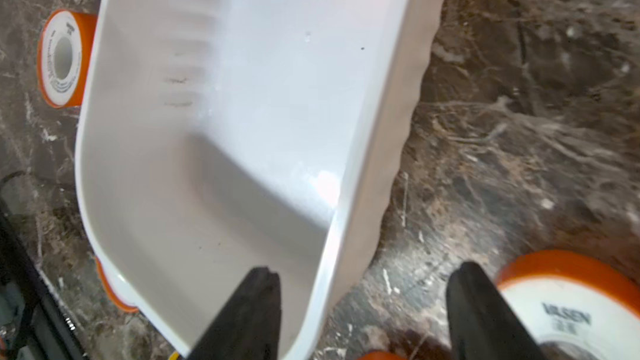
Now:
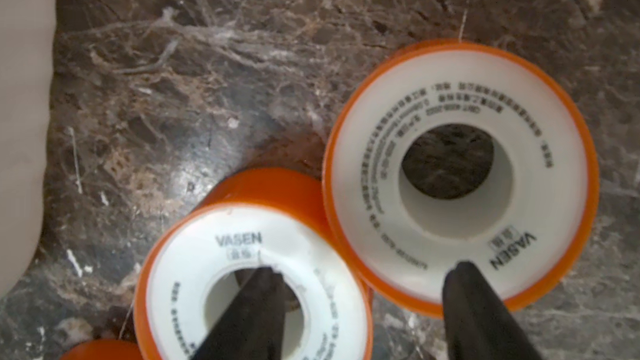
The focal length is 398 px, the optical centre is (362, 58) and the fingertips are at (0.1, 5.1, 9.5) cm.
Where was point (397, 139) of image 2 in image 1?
out of view
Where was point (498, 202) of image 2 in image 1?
out of view
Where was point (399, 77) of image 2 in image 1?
out of view
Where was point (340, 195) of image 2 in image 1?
out of view
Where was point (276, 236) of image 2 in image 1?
[606, 324]
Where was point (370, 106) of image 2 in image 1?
out of view
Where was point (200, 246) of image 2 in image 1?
[525, 306]
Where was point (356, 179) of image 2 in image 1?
out of view
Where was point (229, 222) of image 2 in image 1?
[558, 294]
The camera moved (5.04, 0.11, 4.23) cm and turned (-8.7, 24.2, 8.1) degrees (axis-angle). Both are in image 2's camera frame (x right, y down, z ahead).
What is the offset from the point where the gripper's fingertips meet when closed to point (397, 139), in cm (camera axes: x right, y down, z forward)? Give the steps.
Same point in image 1: out of view, so can't triangulate
Depth ≈ 11.0 cm
Right of the camera = (x − centre x) × depth ÷ focal length = (397 − 362) × 11.0 ÷ 398 = 1.0 cm
Down from the camera = (y − centre y) × depth ÷ focal length = (139 − 58) × 11.0 ÷ 398 = 2.2 cm
Offset = (right, down, depth) − fingertips = (1.0, 2.2, 11.0) − (0.1, 5.1, 9.5) = (0.9, -2.9, 1.5) cm
Between the fingers? no
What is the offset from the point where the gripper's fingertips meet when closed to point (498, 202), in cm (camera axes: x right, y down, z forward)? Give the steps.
Same point in image 1: out of view, so can't triangulate
Depth ≈ 11.5 cm
Right of the camera ≈ 3.9 cm
Down from the camera ≈ 3.9 cm
Offset = (right, down, depth) − fingertips = (3.9, 3.9, 11.5) − (0.1, 5.1, 9.5) = (3.8, -1.2, 2.0) cm
Between the fingers? no
